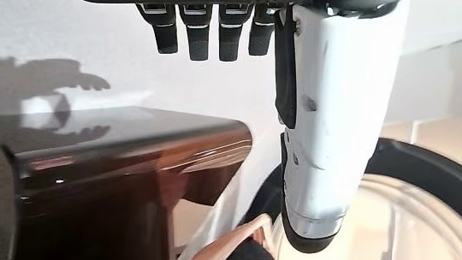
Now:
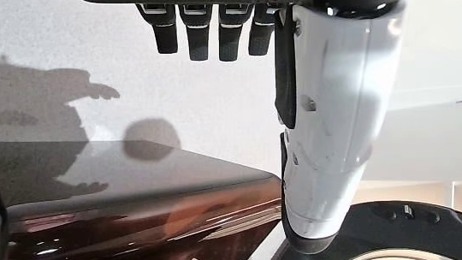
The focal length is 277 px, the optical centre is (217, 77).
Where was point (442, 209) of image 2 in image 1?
[386, 141]
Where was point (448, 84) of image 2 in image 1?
[420, 32]
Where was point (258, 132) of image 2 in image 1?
[239, 90]
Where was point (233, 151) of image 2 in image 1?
[217, 109]
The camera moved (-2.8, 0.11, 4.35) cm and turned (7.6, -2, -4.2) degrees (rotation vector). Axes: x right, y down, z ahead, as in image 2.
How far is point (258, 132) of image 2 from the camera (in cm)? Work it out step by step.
Same point in image 1: (239, 90)
Lens distortion: small
Without the rotation = (239, 90) rotated by (-7.6, 2, 4.2) degrees = (247, 129)
Parallax in x = 247 - 258 = -11 px
Pixels from centre = 247 - 217 = 30 px
Depth = (focal length * move right - pixels from centre * move ahead) / parallax = (277 * (-2.8) - 30 * 4.35) / (-11) = (-775.6 - 130.5) / (-11) = -906.1 / (-11) = 82.4 cm
